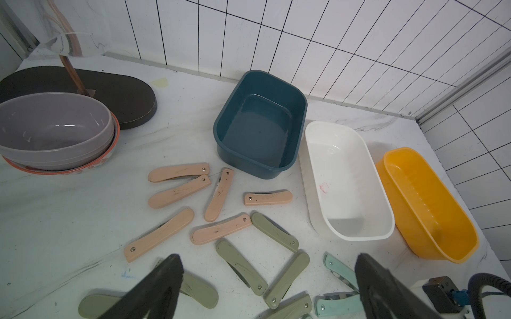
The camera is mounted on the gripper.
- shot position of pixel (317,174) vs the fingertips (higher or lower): higher
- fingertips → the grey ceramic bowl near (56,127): 358 mm
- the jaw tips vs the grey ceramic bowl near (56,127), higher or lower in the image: lower
